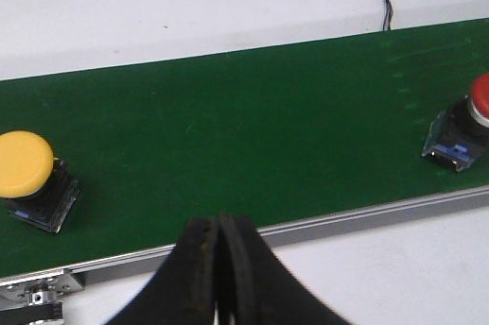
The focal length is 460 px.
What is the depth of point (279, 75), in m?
0.369
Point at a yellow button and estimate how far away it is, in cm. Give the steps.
Pixel: (16, 162)
Edges: (15, 131), (15, 196)
Apparent size = 196 - 131 = 65 px
Actual size ≈ 3.6 cm
Depth = focal length * actual size / apparent size = 460 * 3.6 / 65 = 25.5 cm
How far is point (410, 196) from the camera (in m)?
0.331
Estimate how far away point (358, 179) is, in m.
0.334
